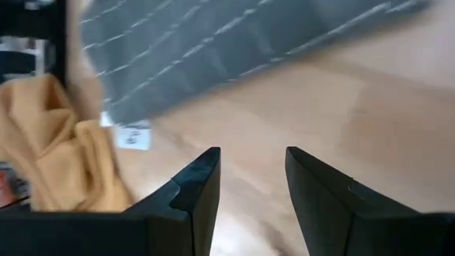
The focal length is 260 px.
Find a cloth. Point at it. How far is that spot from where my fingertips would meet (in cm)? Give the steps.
Where the fingertips would meet: at (256, 155), depth ≈ 10.9 cm
Cloth: at (54, 148), depth ≈ 34.6 cm
Ahead = object depth − fingertip depth = 34.6 − 10.9 = 23.7 cm
Right of the fingertips ≈ -25.1 cm
Down from the fingertips ≈ 3.1 cm
Straight-line distance = √(ahead² + right² + down²) = √(23.7² + (-25.1)² + 3.1²) = 34.7 cm
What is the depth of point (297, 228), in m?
0.168
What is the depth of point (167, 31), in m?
0.199
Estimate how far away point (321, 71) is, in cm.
14.7
